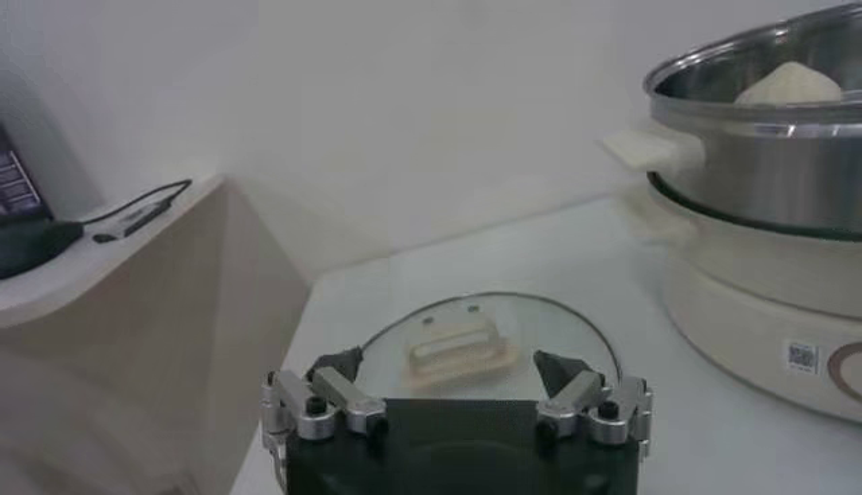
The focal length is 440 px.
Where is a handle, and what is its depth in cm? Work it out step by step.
Position in the image: (653, 148)
Endpoints: (602, 144), (703, 148)
Size in the image = √((703 - 602)² + (148 - 144)²) = 101 px
Actual size ≈ 7.2 cm
Distance from the camera = focal length · actual size / size in the image = 440 · 7.2 / 101 = 31.4 cm
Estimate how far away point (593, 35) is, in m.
0.57
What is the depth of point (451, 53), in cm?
58.1
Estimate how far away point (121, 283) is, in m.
0.74
